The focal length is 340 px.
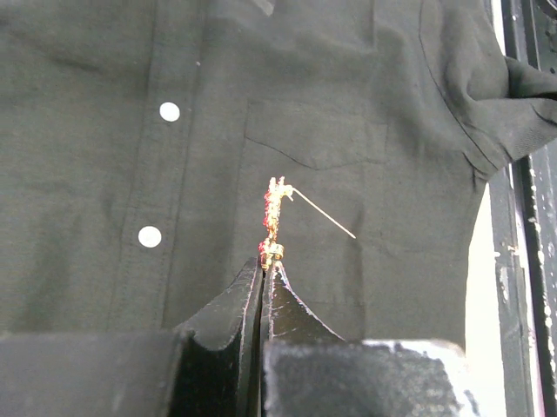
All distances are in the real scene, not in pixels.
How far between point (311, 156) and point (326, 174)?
1.6cm

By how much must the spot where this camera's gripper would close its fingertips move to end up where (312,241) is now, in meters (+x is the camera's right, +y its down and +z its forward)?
(0.026, -0.005, 0.072)

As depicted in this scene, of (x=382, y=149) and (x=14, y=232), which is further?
(x=382, y=149)

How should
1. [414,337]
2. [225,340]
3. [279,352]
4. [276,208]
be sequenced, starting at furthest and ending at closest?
[414,337] > [276,208] > [225,340] > [279,352]

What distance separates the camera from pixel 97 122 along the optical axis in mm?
203

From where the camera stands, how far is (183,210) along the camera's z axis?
206 mm

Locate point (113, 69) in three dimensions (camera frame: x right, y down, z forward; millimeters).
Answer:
(-104, -87, 206)

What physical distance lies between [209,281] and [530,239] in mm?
255

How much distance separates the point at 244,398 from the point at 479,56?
0.304 meters

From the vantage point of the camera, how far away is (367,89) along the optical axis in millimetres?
251

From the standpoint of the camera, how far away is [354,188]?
23.4 cm

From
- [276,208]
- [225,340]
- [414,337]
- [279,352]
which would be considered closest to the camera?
[279,352]

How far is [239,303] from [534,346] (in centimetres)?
26.7

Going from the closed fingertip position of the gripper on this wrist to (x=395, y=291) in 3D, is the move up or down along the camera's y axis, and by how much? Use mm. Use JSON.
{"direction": "down", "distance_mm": 29}

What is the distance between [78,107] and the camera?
20.2 centimetres

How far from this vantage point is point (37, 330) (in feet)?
0.571

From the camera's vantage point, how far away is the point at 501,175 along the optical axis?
0.280 metres

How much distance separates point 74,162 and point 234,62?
119mm

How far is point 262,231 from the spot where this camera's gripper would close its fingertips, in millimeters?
67

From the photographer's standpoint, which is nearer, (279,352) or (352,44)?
(279,352)

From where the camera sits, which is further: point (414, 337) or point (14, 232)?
point (414, 337)

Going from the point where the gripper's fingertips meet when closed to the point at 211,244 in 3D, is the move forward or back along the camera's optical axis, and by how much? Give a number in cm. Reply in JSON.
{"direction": "forward", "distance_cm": 5.8}

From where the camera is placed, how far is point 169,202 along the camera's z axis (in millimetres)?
205

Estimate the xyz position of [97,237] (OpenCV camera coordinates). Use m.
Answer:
(-0.106, 0.015, 0.191)

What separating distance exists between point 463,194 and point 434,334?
0.338 feet

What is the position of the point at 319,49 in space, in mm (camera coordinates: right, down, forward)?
(26, -117, 244)

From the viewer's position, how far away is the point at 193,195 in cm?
20.9
